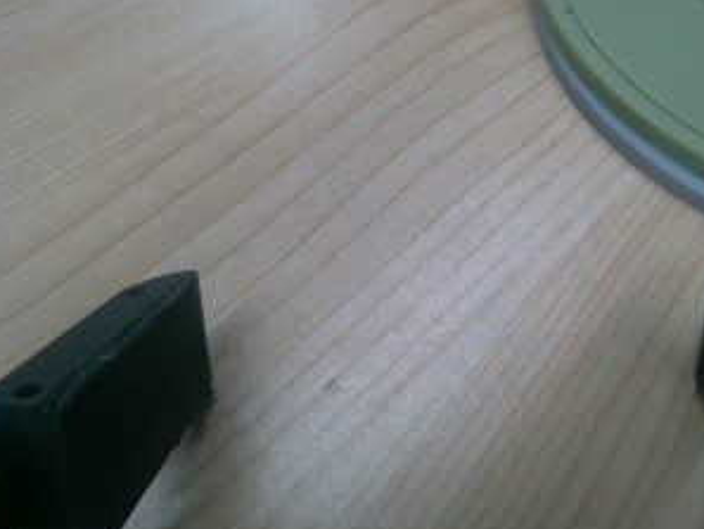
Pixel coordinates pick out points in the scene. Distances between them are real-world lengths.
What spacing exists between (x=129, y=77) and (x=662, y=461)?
0.148 metres

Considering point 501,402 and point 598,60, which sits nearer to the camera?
point 501,402

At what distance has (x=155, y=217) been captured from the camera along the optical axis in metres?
0.117

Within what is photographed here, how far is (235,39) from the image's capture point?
140 millimetres

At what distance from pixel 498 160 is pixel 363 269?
0.041 m

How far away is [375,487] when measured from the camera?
0.089 m

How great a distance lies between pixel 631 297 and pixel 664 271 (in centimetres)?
1.0

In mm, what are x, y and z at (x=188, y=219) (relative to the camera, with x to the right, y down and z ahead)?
(-35, -10, 116)

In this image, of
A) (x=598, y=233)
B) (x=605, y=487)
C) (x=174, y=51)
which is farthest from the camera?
(x=174, y=51)

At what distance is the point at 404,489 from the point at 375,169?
68mm

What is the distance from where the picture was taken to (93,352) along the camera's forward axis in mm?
64

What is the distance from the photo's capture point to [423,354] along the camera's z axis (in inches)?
3.87

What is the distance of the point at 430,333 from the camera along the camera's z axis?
0.100 m

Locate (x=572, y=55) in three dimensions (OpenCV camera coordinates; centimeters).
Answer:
(5.4, -5.1, 12.1)

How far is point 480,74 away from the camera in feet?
0.421

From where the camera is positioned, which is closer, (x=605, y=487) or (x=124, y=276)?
(x=605, y=487)

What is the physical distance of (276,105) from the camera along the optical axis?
0.129 m

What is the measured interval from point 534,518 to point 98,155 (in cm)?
12.1

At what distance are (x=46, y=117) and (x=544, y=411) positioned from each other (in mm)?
133

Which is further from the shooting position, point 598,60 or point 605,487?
point 598,60

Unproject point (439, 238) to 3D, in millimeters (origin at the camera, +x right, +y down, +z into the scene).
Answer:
(19, -6, 109)

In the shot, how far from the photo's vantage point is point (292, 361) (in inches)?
3.93

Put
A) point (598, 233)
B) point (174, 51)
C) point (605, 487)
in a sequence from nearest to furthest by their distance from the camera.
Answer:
point (605, 487) → point (598, 233) → point (174, 51)
